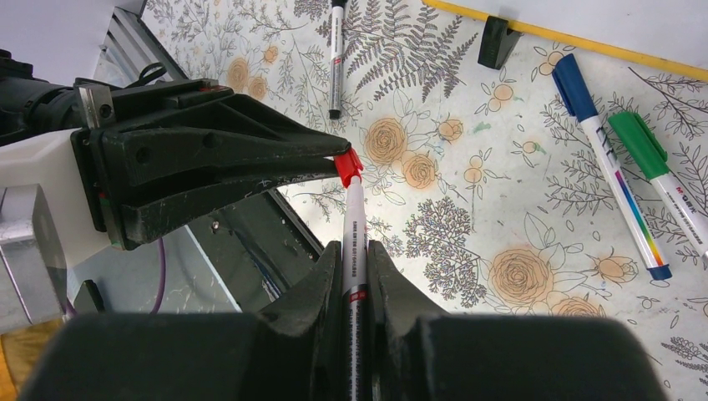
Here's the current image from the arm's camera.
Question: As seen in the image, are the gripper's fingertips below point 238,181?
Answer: Yes.

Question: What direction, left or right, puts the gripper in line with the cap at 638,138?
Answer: From what I can see, right.

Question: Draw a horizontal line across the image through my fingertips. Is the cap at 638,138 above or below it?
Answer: In the image, the cap at 638,138 is above the fingertips.

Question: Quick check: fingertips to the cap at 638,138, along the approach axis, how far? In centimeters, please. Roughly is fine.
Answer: Roughly 8 cm.

